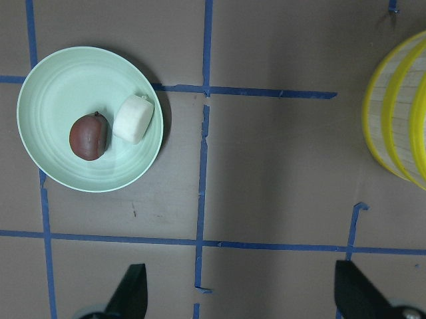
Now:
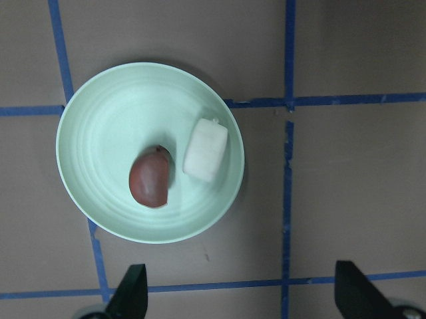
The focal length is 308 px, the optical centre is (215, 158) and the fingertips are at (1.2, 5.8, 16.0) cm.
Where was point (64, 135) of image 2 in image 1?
[24, 98]
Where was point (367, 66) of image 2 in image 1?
[267, 67]
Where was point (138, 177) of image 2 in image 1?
[77, 133]
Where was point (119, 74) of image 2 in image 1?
[71, 55]
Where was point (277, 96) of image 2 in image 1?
[197, 84]
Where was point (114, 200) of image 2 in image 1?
[61, 155]
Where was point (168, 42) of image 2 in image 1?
[113, 35]
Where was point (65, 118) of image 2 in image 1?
[26, 85]
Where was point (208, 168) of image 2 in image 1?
[130, 130]
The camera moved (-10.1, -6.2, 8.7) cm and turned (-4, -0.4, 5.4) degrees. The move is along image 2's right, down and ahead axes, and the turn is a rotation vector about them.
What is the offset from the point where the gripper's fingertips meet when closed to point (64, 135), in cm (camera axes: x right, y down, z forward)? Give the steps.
In image 1: (24, 98)
Lens distortion: small
Without the rotation = (24, 98) rotated by (4, 0.4, -5.4) degrees = (18, 94)
Disparity in x = 18 - 64 = -46 px
Pixels from centre = 18 - 215 = -197 px
Depth = (focal length × move right - pixels from centre × move ahead) / disparity = (308 × (-10.1) - (-197) × 8.7) / (-46) = (-3110.8 - (-1713.9)) / (-46) = -1396.9 / (-46) = 30.4 cm
Right of the camera = (x - centre x) × depth / focal length = (64 - 215) × 30.4 / 308 = -14.9 cm
Down from the camera = (y - centre y) × depth / focal length = (135 - 158) × 30.4 / 308 = -2.3 cm
From the fingertips = (right, down, depth) - fingertips = (-14.9, -2.3, 30.4) - (1.2, 5.8, 16.0) = (-16.1, -8.1, 14.4) cm
If I closed now, would that point be between the fingertips? no
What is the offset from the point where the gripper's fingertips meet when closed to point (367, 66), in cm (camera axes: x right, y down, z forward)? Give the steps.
In image 1: (267, 67)
Lens distortion: small
Without the rotation = (267, 67) rotated by (4, 0.4, -5.4) degrees = (260, 38)
Disparity in x = 260 - 367 = -107 px
Pixels from centre = 260 - 215 = 45 px
Depth = (focal length × move right - pixels from centre × move ahead) / disparity = (308 × (-10.1) - 45 × 8.7) / (-107) = (-3110.8 - 391.5) / (-107) = -3502.3 / (-107) = 32.7 cm
Right of the camera = (x - centre x) × depth / focal length = (367 - 215) × 32.7 / 308 = 16.1 cm
Down from the camera = (y - centre y) × depth / focal length = (66 - 158) × 32.7 / 308 = -9.8 cm
From the fingertips = (right, down, depth) - fingertips = (16.1, -9.8, 32.7) - (1.2, 5.8, 16.0) = (14.9, -15.6, 16.7) cm
If I closed now, would that point be between the fingertips? no
